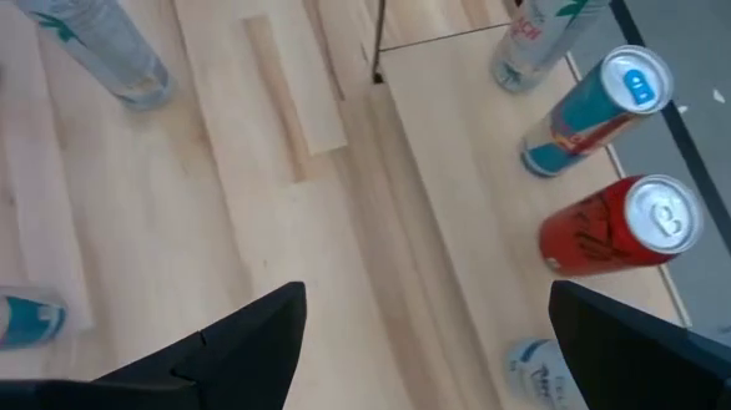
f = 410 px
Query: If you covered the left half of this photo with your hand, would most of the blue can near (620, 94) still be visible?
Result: yes
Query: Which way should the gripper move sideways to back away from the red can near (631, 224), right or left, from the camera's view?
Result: left
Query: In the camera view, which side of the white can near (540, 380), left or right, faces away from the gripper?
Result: right
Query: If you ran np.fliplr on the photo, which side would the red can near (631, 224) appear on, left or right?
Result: left
